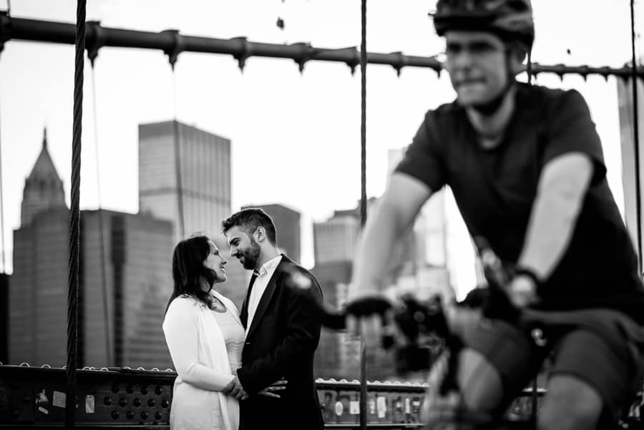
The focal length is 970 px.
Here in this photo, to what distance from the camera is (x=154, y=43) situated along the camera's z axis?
1473 cm

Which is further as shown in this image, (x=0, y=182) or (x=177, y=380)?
(x=0, y=182)

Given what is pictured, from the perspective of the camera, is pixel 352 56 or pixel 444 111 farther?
pixel 352 56

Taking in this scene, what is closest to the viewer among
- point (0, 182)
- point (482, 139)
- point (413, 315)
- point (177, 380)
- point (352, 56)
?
point (413, 315)

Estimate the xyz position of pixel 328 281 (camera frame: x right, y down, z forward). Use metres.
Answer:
(0.38, 3.71, 54.34)

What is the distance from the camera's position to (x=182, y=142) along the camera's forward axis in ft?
123

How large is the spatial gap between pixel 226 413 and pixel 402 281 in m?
2.88

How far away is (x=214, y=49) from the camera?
15156 millimetres

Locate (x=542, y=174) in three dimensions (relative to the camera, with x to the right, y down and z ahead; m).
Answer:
(0.39, -0.07, 1.74)

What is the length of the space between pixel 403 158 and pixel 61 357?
3213 inches

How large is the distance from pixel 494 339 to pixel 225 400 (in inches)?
108

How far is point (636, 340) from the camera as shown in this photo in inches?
67.2

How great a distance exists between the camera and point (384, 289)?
5.78 feet

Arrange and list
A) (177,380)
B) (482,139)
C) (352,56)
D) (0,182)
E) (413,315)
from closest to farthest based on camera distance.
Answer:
(413,315)
(482,139)
(177,380)
(0,182)
(352,56)

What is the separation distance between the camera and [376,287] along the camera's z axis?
1.74 metres

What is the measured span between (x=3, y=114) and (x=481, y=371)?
14.8 m

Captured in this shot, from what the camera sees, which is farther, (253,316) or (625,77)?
(625,77)

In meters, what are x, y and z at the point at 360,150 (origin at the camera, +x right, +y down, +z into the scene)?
(0.20, -0.33, 4.98)

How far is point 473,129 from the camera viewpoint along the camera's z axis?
189cm

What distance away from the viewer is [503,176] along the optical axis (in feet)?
5.95

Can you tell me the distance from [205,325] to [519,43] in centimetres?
280

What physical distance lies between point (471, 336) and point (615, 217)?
380mm

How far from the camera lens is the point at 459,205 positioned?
1.91m
